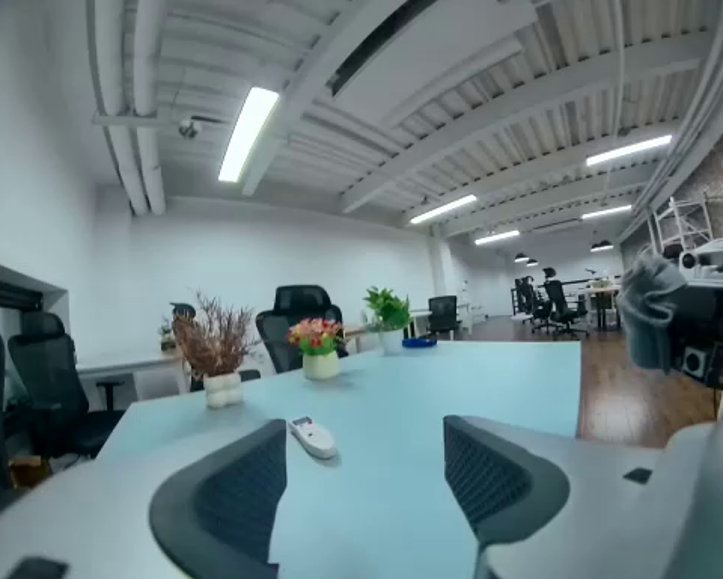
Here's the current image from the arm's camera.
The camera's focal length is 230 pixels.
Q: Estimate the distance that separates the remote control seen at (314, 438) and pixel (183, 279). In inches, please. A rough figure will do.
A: About 127 inches.
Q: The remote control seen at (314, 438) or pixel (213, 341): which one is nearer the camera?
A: The remote control seen at (314, 438).
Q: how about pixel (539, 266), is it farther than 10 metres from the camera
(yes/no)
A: No.
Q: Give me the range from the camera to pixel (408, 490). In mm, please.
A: About 205 millimetres.
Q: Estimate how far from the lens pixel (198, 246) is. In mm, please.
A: About 2754 millimetres.
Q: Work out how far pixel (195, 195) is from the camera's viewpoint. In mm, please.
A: About 2757 millimetres.
